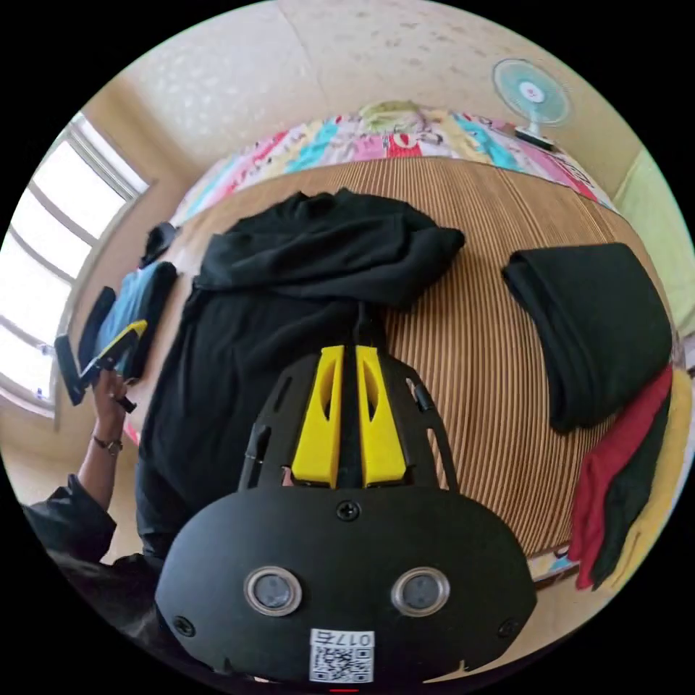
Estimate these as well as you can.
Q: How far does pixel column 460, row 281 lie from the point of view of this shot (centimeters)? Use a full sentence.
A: Pixel column 460, row 281 lies at roughly 25.9 centimeters from the camera.
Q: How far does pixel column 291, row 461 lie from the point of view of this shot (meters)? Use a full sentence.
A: Measured from the camera, pixel column 291, row 461 is 0.062 meters away.
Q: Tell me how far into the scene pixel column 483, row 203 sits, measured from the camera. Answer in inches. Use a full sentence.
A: The estimated depth of pixel column 483, row 203 from the camera is 11.4 inches.
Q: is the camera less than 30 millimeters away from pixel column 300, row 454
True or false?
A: false
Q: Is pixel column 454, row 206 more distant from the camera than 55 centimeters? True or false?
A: false
